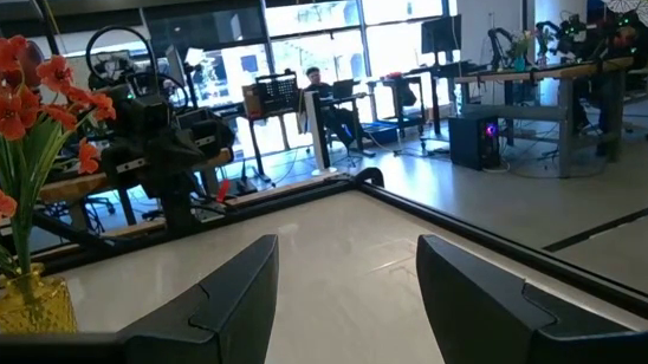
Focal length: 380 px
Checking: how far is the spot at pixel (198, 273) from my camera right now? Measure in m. 0.56
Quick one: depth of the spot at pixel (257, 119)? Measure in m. 4.19
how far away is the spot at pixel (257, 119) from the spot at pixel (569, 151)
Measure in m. 2.92
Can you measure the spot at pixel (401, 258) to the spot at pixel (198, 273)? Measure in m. 0.29
